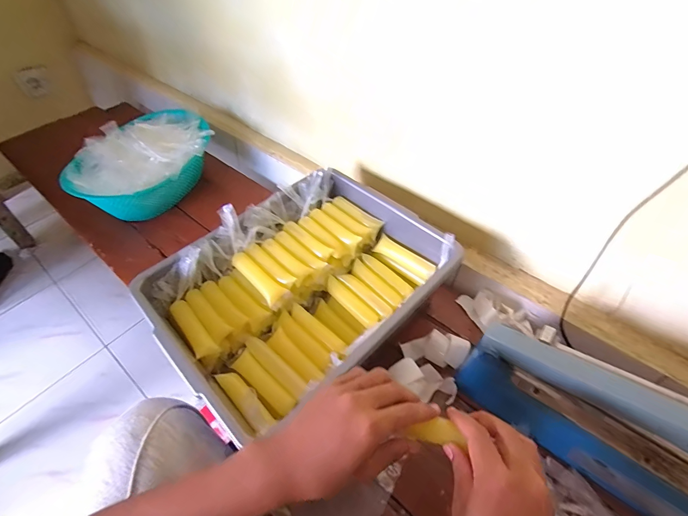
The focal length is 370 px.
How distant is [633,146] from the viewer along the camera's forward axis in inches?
24.08

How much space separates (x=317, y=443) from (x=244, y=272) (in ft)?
1.126

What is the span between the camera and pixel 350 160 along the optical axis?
79.3 centimetres

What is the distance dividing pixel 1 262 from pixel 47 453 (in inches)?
26.04

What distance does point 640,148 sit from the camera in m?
0.606

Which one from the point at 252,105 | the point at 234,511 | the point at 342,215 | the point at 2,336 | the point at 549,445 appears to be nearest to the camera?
the point at 234,511

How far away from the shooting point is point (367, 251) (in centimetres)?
63.2

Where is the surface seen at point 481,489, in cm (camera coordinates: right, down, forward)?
(10.6, 17.8, 28.4)

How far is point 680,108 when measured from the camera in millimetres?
576

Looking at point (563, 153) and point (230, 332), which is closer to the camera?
point (230, 332)

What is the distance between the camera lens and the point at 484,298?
600 millimetres

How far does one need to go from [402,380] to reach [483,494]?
211mm

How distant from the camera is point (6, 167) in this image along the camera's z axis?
5.224 feet

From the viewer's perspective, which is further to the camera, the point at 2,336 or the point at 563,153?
the point at 2,336

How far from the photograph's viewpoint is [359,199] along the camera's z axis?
65.2 centimetres

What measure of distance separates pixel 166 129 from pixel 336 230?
447mm

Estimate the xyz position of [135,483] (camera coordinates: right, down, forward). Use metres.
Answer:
(-0.201, 0.217, 0.356)

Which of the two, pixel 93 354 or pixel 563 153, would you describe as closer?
pixel 563 153

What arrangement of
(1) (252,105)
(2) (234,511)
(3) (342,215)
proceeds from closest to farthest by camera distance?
1. (2) (234,511)
2. (3) (342,215)
3. (1) (252,105)

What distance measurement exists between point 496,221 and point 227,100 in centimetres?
69.4

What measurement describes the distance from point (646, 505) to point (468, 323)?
28.6cm

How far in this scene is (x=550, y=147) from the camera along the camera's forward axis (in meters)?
0.711

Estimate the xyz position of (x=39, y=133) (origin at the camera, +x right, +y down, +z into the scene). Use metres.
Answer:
(-0.741, -0.303, 0.898)
